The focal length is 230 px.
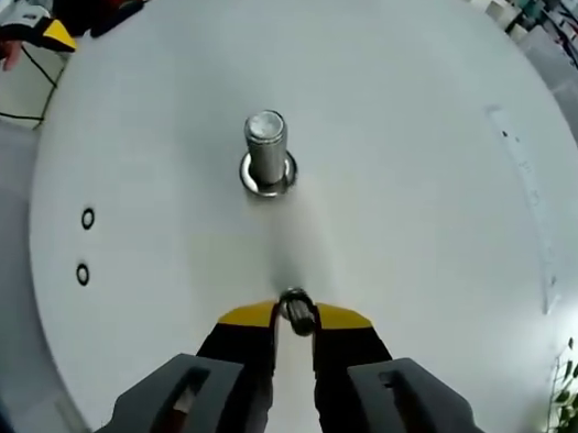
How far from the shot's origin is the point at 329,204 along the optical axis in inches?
6.12

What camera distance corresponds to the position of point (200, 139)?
162 mm

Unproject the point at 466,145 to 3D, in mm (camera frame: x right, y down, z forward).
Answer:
(177, -68, 176)

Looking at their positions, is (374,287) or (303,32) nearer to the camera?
(374,287)

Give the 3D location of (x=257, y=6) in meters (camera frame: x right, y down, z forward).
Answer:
(-0.041, -0.273, 0.210)

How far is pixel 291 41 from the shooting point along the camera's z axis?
0.192 metres

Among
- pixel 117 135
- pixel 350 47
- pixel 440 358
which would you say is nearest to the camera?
pixel 440 358

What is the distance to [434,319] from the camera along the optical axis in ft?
0.462

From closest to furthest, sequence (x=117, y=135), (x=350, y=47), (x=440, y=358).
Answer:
(x=440, y=358) < (x=117, y=135) < (x=350, y=47)

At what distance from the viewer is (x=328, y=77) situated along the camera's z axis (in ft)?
0.596

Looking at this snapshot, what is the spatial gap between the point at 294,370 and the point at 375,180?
0.145m

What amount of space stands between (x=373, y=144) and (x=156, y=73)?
221mm

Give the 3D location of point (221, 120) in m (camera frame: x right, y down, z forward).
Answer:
(-0.052, -0.075, 0.167)

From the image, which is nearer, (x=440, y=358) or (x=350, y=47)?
(x=440, y=358)

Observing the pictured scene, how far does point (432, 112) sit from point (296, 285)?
0.659 feet

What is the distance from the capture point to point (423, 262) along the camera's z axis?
150mm

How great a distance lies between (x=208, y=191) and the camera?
154 mm

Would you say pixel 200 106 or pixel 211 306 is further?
pixel 200 106

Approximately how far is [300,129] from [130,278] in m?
0.169

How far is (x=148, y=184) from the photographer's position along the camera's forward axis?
153 millimetres

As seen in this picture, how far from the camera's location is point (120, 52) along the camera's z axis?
0.188 meters

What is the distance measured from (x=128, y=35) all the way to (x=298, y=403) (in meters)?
0.461

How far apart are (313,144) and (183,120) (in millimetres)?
107
